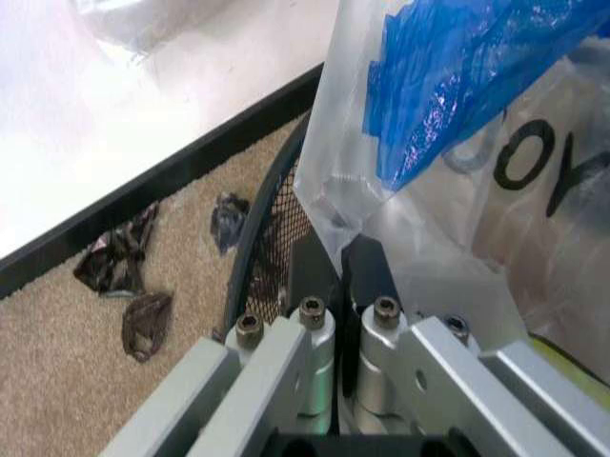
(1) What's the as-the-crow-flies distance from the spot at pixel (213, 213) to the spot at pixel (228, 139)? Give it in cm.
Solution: I get 8.2 centimeters.
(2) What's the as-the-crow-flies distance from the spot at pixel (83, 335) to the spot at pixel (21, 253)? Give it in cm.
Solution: I get 11.3 centimeters.
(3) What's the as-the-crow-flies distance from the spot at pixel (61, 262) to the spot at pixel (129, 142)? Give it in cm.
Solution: I get 18.8 centimeters.
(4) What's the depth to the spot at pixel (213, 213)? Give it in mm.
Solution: It's roughly 442 millimeters from the lens.
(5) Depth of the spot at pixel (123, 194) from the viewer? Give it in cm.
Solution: 41.4 centimeters from the camera.
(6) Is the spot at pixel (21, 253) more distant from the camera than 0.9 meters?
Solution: No.
